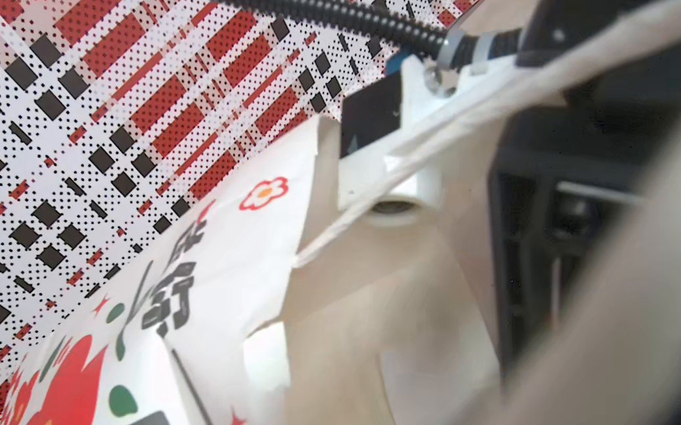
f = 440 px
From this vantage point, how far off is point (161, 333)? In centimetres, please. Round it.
13 centimetres

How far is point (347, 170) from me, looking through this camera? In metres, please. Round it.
0.16 metres

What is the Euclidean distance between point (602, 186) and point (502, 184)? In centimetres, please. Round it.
2 centimetres

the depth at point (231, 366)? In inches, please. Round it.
4 inches

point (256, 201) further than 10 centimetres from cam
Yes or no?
Yes

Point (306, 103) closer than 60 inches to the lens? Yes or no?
Yes

